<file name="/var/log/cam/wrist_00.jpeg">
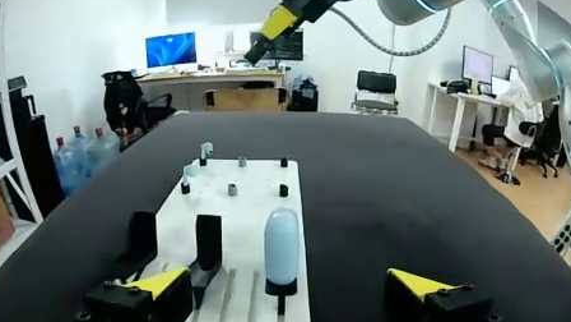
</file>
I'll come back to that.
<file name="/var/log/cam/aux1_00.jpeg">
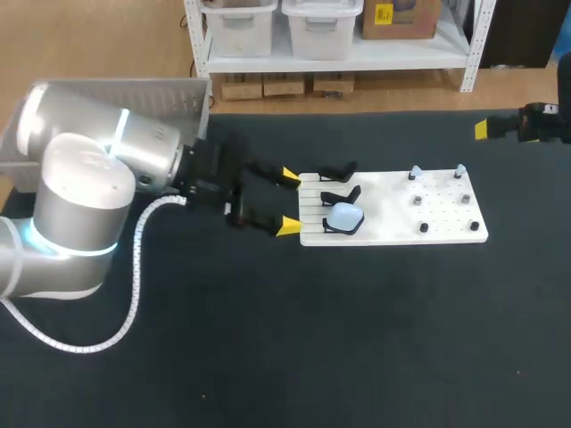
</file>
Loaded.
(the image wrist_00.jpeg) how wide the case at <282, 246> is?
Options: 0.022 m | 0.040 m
0.022 m
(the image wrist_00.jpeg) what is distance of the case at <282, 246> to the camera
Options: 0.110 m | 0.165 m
0.165 m
